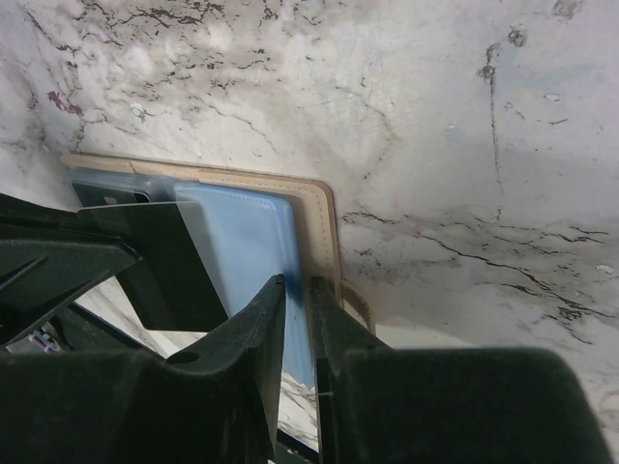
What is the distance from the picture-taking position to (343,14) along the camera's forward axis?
0.094 metres

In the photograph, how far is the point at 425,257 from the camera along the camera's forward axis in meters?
0.122

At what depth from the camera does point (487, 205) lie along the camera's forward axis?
10.2 centimetres

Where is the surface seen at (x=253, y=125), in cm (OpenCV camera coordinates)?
(-2.0, -3.7, 12.8)

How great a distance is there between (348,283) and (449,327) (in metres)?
0.039

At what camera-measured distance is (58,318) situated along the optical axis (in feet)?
1.398

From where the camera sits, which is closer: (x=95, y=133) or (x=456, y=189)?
(x=456, y=189)

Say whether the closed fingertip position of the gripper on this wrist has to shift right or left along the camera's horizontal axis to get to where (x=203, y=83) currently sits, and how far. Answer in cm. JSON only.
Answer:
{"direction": "left", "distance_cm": 3.2}

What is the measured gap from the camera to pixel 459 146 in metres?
0.097

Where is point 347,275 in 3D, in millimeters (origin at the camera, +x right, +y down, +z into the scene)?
(13, 15, 144)

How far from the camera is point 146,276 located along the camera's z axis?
0.623 feet

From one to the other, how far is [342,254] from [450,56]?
0.245 feet

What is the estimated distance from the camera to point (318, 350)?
3.08 inches

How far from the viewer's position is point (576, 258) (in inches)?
3.84

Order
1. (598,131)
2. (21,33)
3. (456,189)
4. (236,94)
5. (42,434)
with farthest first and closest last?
1. (21,33)
2. (236,94)
3. (456,189)
4. (598,131)
5. (42,434)

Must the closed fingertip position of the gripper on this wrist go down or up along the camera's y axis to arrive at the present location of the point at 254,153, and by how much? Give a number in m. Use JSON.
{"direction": "up", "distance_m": 0.048}

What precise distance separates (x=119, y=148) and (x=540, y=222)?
0.570ft

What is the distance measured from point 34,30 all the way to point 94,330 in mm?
306

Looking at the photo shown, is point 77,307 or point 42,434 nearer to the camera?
point 42,434

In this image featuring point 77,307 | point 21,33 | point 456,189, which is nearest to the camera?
point 456,189

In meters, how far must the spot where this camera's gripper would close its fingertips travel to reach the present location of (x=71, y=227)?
0.106

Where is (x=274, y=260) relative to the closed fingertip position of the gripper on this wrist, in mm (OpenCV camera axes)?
(-9, -9, 0)

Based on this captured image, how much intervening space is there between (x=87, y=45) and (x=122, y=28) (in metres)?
0.026

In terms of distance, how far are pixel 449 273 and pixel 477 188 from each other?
31 millimetres

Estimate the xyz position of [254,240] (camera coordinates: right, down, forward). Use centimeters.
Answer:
(-2.3, 0.2, 14.9)

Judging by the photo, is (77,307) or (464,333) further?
(77,307)

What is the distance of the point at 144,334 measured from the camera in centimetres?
30.4
